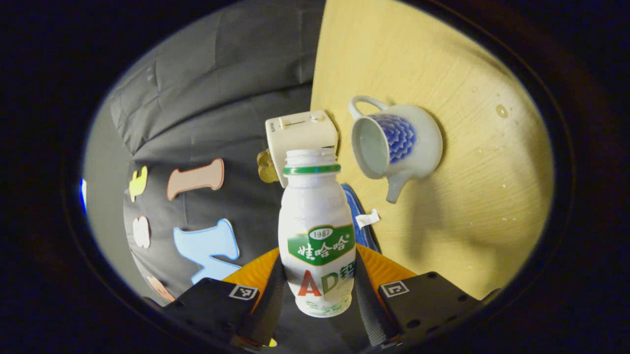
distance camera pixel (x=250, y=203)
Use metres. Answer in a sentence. Pixel (x=250, y=203) sits about 0.434 metres away.
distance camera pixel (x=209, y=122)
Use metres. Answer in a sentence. Pixel (x=209, y=122) sits about 0.406 metres away.
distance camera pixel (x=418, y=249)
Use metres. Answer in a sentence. Pixel (x=418, y=249) sits about 0.165 metres away.
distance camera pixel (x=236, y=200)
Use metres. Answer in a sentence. Pixel (x=236, y=200) sits about 0.424 metres away.
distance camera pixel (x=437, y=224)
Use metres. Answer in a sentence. Pixel (x=437, y=224) sits about 0.134 metres away.
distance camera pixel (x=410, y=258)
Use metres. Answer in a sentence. Pixel (x=410, y=258) sits about 0.182 metres away.
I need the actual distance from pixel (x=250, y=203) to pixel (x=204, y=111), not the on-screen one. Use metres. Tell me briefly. Around 0.406 metres.
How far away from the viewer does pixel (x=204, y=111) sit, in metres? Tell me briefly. Close to 0.401 metres.
